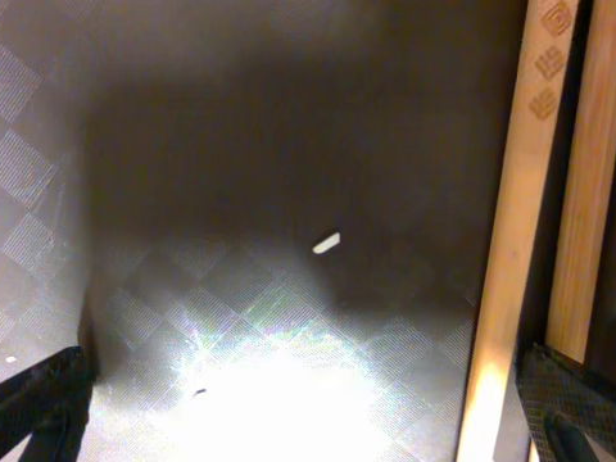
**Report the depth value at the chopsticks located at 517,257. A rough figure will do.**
9cm.

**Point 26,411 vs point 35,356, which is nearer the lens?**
Point 26,411.

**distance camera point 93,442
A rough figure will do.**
11cm.

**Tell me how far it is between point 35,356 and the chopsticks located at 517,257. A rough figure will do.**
12cm.

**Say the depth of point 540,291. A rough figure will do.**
9cm.

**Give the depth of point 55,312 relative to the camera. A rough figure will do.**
10cm.

